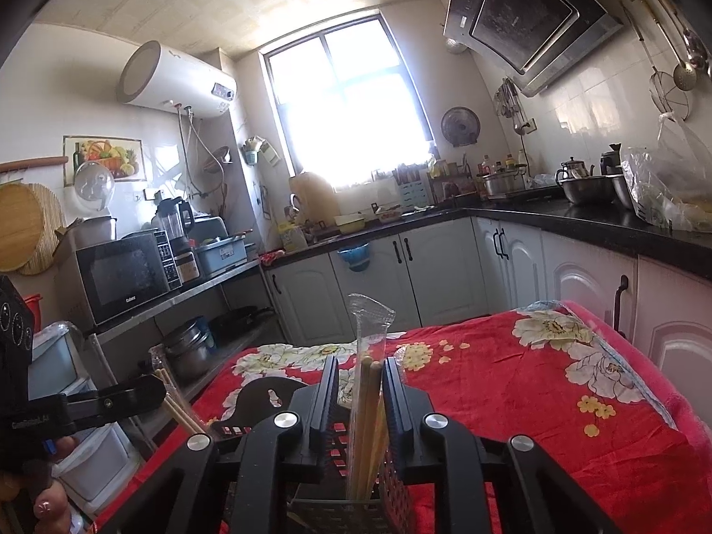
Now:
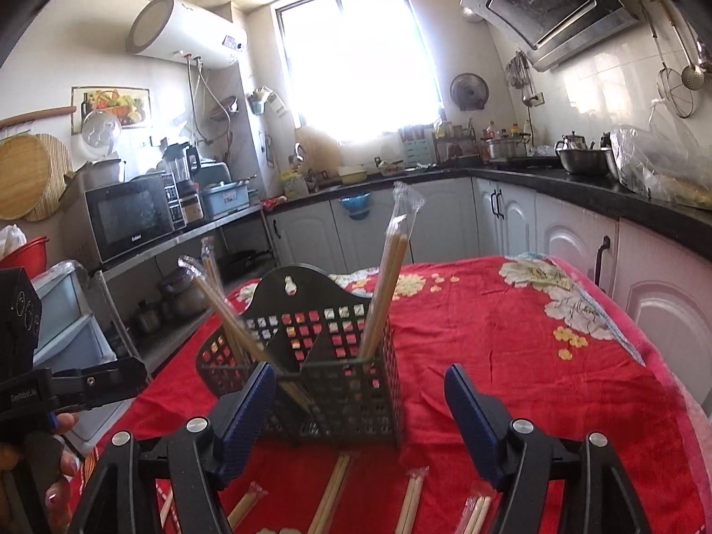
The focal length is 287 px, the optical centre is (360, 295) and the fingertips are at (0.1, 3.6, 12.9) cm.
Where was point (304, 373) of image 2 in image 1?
[297, 506]
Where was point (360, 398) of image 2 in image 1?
[361, 526]
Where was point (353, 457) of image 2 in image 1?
out of view
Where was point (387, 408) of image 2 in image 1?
[393, 532]
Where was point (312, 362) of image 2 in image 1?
[304, 499]
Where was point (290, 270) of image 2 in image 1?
[272, 383]
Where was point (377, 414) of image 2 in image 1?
out of view
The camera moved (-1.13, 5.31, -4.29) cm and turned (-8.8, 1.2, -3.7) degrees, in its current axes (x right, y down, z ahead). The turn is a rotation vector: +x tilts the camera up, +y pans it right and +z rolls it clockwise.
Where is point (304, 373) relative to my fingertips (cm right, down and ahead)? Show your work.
Same point in image 1: (297, 506)
Lens distortion: too large to triangulate
Estimated depth ≈ 20.7 cm
Right of the camera ≈ -4.2 cm
Down from the camera ≈ 5.8 cm
Offset = (right, down, depth) - fingertips = (-4.2, 5.8, 20.7) - (0.1, 3.6, 12.9) = (-4.3, 2.2, 7.8) cm
Between the fingers? no
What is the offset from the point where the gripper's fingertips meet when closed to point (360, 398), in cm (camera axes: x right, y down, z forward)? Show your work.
Same point in image 1: (361, 526)
Lens distortion: too large to triangulate
Estimated depth ≈ 21.3 cm
Right of the camera ≈ 0.0 cm
Down from the camera ≈ 8.0 cm
Offset = (right, down, depth) - fingertips = (0.0, 8.0, 21.3) - (0.1, 3.6, 12.9) = (-0.1, 4.4, 8.4) cm
Between the fingers? no
